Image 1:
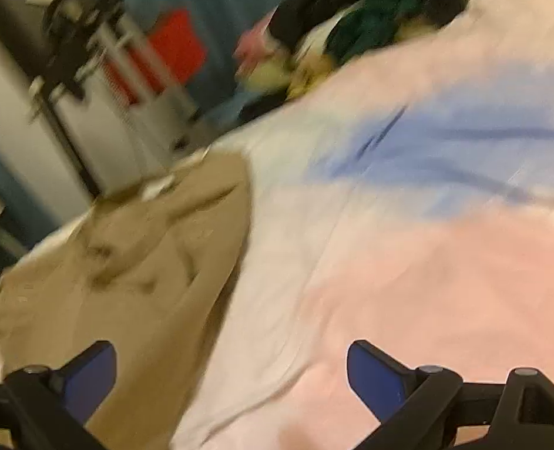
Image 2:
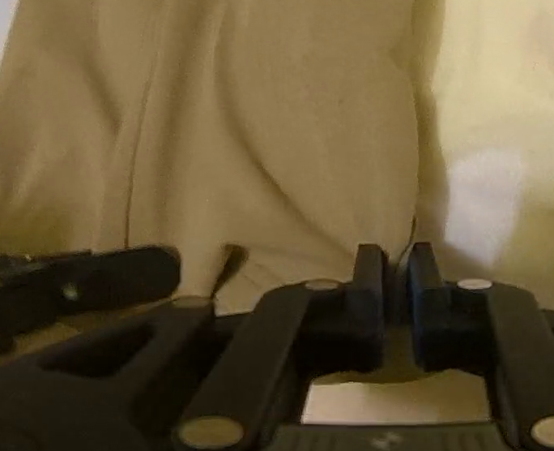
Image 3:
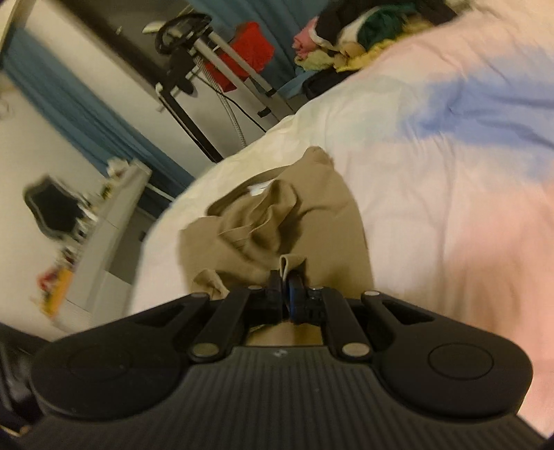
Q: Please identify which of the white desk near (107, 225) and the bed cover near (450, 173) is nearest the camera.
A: the bed cover
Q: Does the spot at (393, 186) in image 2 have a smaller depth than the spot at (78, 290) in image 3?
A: yes
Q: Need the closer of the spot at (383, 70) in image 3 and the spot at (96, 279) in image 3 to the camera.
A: the spot at (383, 70) in image 3
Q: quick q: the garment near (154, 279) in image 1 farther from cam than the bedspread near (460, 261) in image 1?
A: yes
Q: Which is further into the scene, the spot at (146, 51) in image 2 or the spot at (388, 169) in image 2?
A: the spot at (146, 51) in image 2
